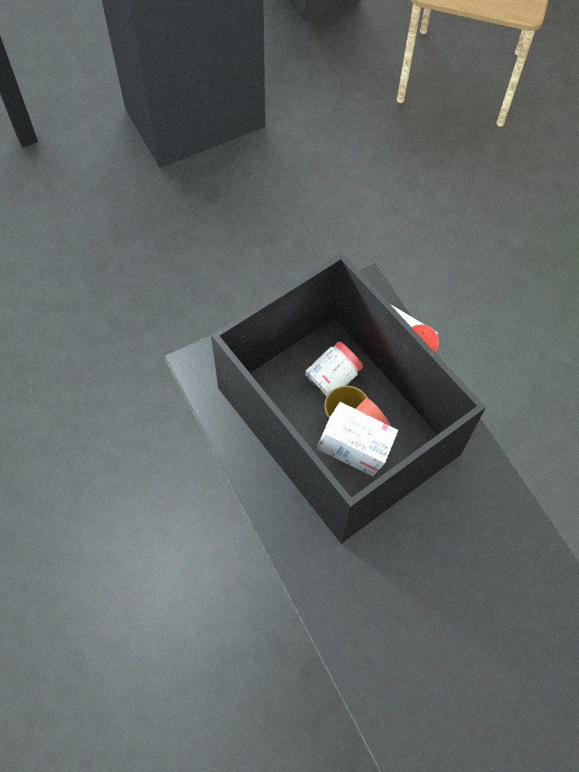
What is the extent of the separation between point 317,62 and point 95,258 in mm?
1187

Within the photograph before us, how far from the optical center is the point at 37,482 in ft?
8.27

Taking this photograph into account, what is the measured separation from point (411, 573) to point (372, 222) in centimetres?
166.3

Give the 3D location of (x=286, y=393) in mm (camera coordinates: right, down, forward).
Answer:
(-5, 14, 1719)

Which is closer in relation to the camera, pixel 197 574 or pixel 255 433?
pixel 255 433

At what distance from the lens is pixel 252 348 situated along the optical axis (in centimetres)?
165.6

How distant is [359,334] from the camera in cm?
173.3

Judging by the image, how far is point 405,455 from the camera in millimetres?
1663

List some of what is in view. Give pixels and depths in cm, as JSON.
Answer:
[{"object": "box", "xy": [357, 439], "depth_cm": 145.6}]

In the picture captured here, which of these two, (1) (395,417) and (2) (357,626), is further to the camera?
(1) (395,417)

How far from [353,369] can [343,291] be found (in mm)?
157

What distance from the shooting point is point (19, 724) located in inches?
87.63

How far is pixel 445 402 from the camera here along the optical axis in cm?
157.4

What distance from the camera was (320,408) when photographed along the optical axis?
170.5cm

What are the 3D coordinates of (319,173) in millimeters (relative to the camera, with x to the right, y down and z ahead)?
(106, -760, 3048)

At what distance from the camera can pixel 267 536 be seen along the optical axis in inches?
62.71

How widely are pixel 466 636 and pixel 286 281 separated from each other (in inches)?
62.14
